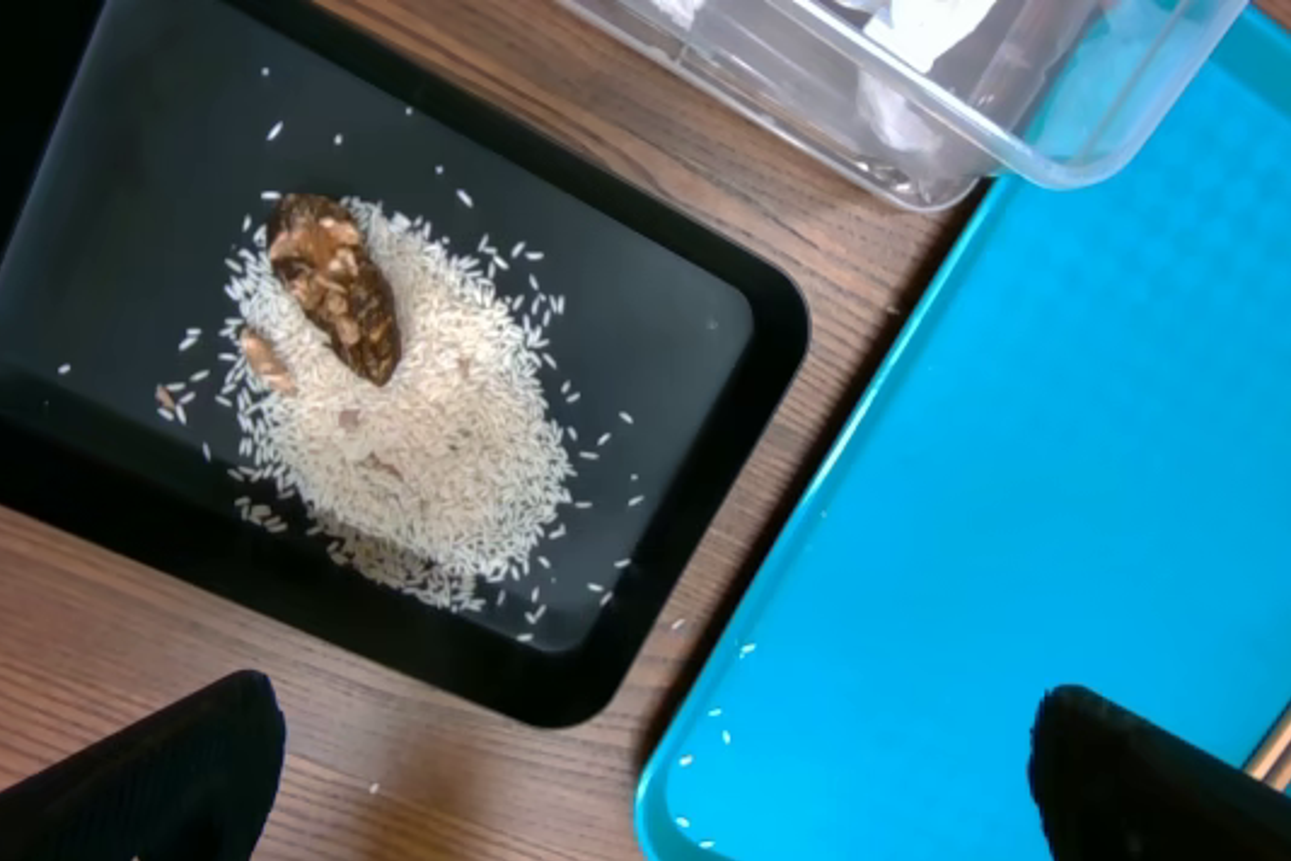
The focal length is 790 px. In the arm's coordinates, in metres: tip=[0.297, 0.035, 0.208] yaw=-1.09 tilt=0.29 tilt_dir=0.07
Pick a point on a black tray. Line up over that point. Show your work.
Black tray: pixel (90, 165)
Spot straight below the gripper: (592, 422)
Gap right in the picture ≈ -0.170 m
Gap up in the picture ≈ 0.090 m
Picture right, in the arm's axes = (cos(yaw), sin(yaw)) = (cos(-1.09), sin(-1.09)) = (0.462, -0.887)
Picture up, in the arm's axes = (-sin(yaw), cos(yaw)) = (0.887, 0.462)
Move = gap right * picture right + gap up * picture up = -0.170 * (0.462, -0.887) + 0.090 * (0.887, 0.462) = (0.001, 0.192) m
New position = tip + move = (0.297, 0.035) + (0.001, 0.192) = (0.298, 0.227) m
Distance to move = sqrt(0.001^2 + 0.192^2) = 0.192 m
Already lined up (within 0.02 m)? 0.192 >= 0.02, so no
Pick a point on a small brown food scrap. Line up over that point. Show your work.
Small brown food scrap: pixel (327, 269)
Spot straight below the gripper: (592, 422)
Gap right in the picture ≈ -0.087 m
Gap up in the picture ≈ 0.056 m
Picture right, in the arm's axes = (cos(yaw), sin(yaw)) = (cos(-1.09), sin(-1.09)) = (0.462, -0.887)
Picture up, in the arm's axes = (-sin(yaw), cos(yaw)) = (0.887, 0.462)
Move = gap right * picture right + gap up * picture up = -0.087 * (0.462, -0.887) + 0.056 * (0.887, 0.462) = (0.009, 0.103) m
New position = tip + move = (0.297, 0.035) + (0.009, 0.103) = (0.306, 0.138) m
Distance to move = sqrt(0.009^2 + 0.103^2) = 0.103 m
Already lined up (within 0.02 m)? 0.103 >= 0.02, so no
